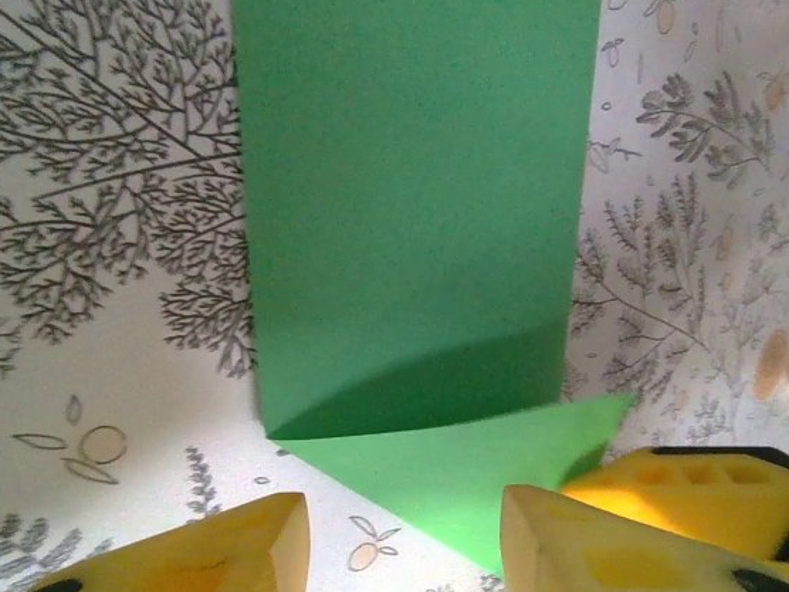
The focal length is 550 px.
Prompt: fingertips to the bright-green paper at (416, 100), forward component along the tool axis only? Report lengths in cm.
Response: Approx. 5.8 centimeters.

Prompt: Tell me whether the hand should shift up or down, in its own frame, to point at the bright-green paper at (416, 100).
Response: Up.

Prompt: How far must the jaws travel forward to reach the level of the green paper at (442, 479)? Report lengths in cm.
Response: Roughly 3.9 centimeters.

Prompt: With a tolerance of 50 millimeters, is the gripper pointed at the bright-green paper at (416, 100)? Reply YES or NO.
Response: NO.

